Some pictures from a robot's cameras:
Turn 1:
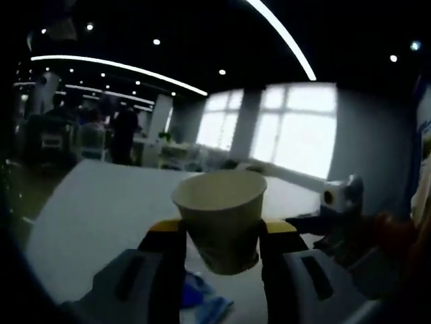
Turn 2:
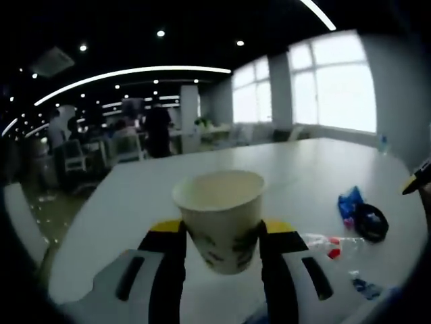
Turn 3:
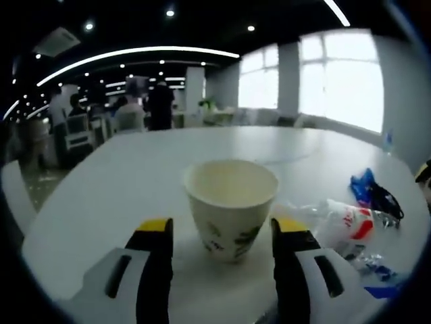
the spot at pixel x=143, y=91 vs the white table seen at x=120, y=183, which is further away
spot at pixel x=143, y=91
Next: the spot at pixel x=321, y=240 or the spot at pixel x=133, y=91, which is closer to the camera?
spot at pixel x=321, y=240
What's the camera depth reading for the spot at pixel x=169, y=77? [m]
4.83
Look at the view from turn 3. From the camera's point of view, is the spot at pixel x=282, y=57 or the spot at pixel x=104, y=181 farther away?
spot at pixel x=282, y=57
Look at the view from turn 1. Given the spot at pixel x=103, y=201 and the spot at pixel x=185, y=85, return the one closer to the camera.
spot at pixel x=103, y=201
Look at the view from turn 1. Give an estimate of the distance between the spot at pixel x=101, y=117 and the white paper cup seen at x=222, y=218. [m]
3.39
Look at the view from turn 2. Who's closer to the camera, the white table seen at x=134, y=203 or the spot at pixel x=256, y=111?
white table seen at x=134, y=203
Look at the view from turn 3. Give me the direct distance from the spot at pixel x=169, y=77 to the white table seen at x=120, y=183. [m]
5.98
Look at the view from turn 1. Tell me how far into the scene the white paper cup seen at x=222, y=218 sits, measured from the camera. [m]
0.07
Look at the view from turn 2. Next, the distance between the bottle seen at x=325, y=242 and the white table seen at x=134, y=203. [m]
0.41
